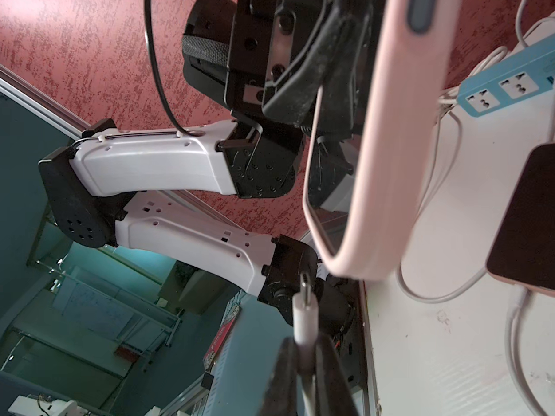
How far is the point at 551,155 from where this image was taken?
0.915 feet

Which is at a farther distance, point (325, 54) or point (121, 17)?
point (121, 17)

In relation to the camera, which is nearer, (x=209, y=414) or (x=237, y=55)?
(x=237, y=55)

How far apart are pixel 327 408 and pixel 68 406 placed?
1016 mm

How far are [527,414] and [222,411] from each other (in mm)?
581

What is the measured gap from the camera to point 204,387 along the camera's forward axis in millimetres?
776

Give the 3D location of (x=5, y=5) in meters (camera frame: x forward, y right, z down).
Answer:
(0.602, -0.528, -0.370)

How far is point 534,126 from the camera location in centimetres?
32.8

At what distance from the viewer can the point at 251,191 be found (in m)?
0.283

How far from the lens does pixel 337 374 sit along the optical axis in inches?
3.09

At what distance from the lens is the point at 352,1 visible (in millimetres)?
76

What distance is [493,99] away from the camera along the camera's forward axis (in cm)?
38.5

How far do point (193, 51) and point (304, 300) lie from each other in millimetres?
198

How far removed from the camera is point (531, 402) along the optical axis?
0.217m

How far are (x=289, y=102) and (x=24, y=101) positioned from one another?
80.6cm

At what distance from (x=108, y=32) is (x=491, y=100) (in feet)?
2.265

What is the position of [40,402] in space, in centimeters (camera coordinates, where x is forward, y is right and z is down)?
(84.9, -59.2, 45.5)

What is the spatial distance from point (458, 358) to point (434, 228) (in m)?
0.160

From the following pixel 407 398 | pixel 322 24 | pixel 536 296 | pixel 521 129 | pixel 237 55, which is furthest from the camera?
pixel 521 129

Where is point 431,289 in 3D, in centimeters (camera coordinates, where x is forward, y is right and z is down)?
(34.9, 18.5, 9.0)

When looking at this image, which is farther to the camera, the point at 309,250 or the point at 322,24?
the point at 309,250

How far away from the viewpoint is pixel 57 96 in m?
0.691

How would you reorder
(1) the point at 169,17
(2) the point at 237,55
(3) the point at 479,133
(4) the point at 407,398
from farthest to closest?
1. (1) the point at 169,17
2. (3) the point at 479,133
3. (4) the point at 407,398
4. (2) the point at 237,55
